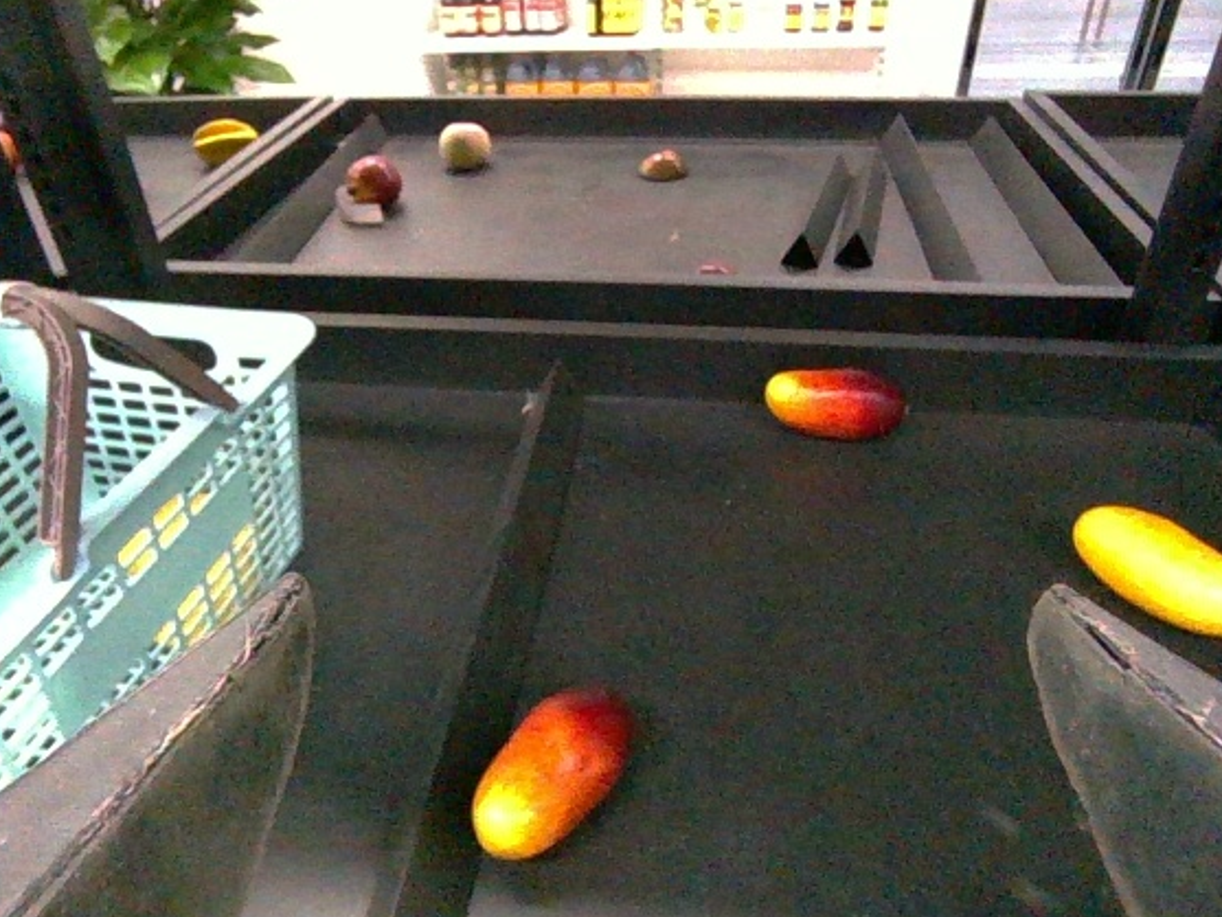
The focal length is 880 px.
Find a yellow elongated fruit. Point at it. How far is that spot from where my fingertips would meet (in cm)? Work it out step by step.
Where the fingertips would meet: pixel (668, 612), depth ~ 10.0 cm
Yellow elongated fruit: pixel (1170, 571), depth ~ 59.6 cm
Forward = object depth - fingertip depth = 59.6 - 10.0 = 49.6 cm
Right of the fingertips ~ 38.5 cm
Down from the fingertips ~ 8.4 cm
Straight-line distance = sqrt(forward**2 + right**2 + down**2) = sqrt(49.6**2 + 38.5**2 + 8.4**2) = 63.3 cm
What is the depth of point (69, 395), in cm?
40.0
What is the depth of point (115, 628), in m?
0.460
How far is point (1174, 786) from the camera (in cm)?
7.8
